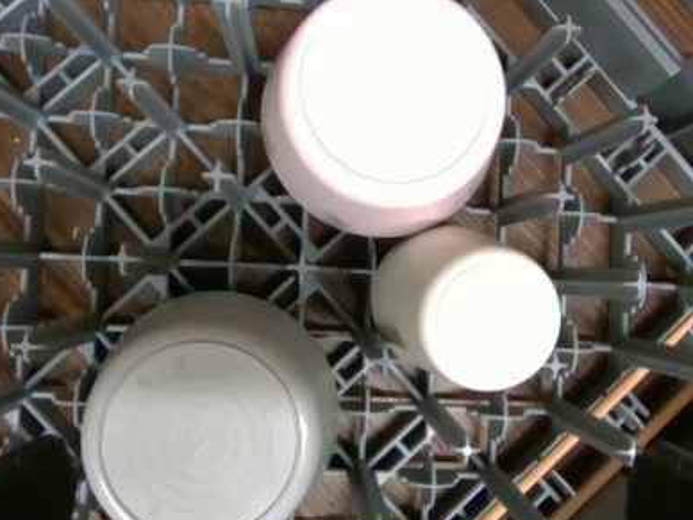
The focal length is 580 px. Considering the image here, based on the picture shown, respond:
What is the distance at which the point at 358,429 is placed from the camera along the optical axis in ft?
1.06

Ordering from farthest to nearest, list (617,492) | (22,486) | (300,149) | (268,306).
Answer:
(617,492) → (268,306) → (300,149) → (22,486)

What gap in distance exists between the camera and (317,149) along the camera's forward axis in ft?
0.80

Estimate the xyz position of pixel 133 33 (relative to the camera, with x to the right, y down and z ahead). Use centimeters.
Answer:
(-12.0, -12.7, 32.7)

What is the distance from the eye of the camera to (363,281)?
0.32 meters

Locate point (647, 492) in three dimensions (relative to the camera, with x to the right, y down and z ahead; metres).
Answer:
(0.047, 0.036, 0.089)

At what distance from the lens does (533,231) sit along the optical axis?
34.1 cm

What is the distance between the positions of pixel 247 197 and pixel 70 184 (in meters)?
0.09

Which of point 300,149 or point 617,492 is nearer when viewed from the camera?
point 300,149

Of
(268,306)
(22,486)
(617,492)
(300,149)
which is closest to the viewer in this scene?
(22,486)

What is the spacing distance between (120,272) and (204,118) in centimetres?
9.7

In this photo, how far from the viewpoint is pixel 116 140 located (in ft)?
1.03

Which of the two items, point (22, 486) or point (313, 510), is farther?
point (313, 510)

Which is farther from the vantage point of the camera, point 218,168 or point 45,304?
point 45,304

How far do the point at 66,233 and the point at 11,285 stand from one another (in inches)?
1.61

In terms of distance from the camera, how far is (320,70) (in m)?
0.24

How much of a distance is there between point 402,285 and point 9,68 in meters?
0.25

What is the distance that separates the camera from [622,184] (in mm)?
331

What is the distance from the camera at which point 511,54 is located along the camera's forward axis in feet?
1.12

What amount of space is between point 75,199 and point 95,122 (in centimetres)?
5.0

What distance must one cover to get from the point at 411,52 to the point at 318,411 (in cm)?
15.7

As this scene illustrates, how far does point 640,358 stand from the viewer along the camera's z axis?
0.991ft

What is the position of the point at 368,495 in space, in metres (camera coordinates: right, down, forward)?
(0.011, 0.115, 0.282)
